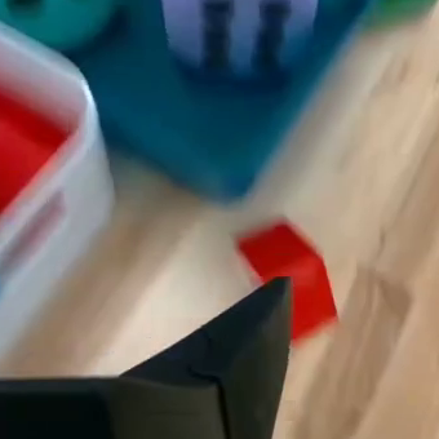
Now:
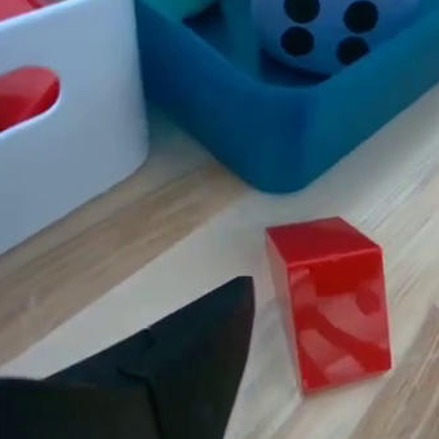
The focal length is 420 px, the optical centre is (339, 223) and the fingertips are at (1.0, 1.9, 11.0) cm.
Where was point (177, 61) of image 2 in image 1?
[139, 141]
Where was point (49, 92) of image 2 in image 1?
[55, 199]
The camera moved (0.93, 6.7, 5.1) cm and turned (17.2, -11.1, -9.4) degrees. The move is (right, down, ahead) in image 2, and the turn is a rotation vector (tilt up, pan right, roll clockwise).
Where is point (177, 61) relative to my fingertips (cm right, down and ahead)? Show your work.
In image 1: (139, 141)
Lens distortion: small
With the camera's turn undone = (139, 141) rotated by (-17.2, 11.1, 9.4) degrees = (239, 247)
Disparity in y = 247 - 61 = 186 px
Pixels from centre = 247 - 223 = 24 px
Depth = (focal length · move down - pixels from centre · move ahead) / disparity = (420 · 6.7 - 24 · 5.1) / 186 = (2814 - 122.4) / 186 = 2691.6 / 186 = 14.5 cm
Right of the camera ≈ -5.7 cm
Down from the camera ≈ -5.7 cm
Offset = (right, down, depth) - fingertips = (-5.7, -5.7, 14.5) - (1.0, 1.9, 11.0) = (-6.7, -7.6, 3.5) cm
Between the fingers? no
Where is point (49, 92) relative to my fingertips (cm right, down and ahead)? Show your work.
In image 1: (55, 199)
Lens distortion: small
With the camera's turn undone = (55, 199) rotated by (-17.2, 11.1, 9.4) degrees = (155, 286)
Disparity in y = 286 - 92 = 194 px
Pixels from centre = 286 - 223 = 63 px
Depth = (focal length · move down - pixels from centre · move ahead) / disparity = (420 · 6.7 - 63 · 5.1) / 194 = (2814 - 321.3) / 194 = 2492.7 / 194 = 12.8 cm
Right of the camera ≈ -9.0 cm
Down from the camera ≈ -4.1 cm
Offset = (right, down, depth) - fingertips = (-9.0, -4.1, 12.8) - (1.0, 1.9, 11.0) = (-10.0, -6.0, 1.8) cm
Between the fingers? no
